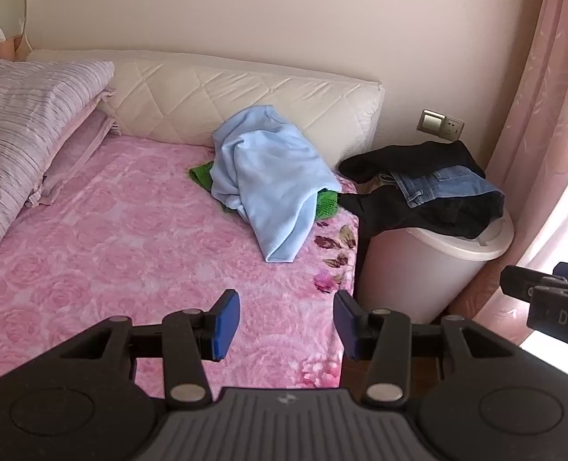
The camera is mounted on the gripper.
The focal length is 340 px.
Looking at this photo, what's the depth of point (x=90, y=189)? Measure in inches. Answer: Approximately 33.8 inches.
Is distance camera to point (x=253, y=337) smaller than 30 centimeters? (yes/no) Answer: No.
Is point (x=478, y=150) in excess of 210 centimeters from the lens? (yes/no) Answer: No.
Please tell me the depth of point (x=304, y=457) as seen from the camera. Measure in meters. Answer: Approximately 0.047 meters.
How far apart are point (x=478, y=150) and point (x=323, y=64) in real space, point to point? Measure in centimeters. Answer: Approximately 67.4 centimeters.
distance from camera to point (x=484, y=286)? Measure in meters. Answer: Approximately 0.996 meters.
